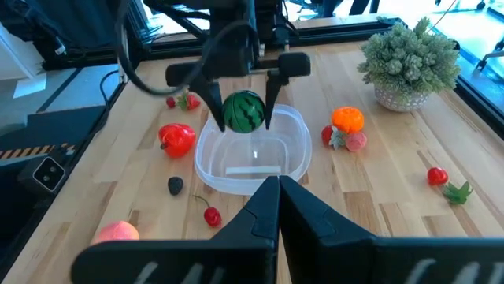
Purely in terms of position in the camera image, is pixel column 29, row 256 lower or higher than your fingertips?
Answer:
In the camera image, pixel column 29, row 256 appears lower than the fingertips.
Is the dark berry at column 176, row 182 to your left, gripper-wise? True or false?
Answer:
True
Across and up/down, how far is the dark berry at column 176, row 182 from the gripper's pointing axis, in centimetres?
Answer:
It's 13.5cm to the left and 13.7cm down.
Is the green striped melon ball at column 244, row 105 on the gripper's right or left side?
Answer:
My answer: left.
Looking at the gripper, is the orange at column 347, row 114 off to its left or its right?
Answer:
For the orange at column 347, row 114, it's right.
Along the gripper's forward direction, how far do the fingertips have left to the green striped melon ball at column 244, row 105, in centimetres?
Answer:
Roughly 23.3cm ahead of the tips.
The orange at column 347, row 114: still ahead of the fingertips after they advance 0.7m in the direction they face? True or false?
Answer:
False
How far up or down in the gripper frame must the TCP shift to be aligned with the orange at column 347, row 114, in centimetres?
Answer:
Go 5.1cm down.
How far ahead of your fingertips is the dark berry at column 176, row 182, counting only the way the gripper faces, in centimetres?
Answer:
Approx. 24.7cm.
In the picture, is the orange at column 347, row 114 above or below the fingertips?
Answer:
In the picture, the orange at column 347, row 114 is above the fingertips.
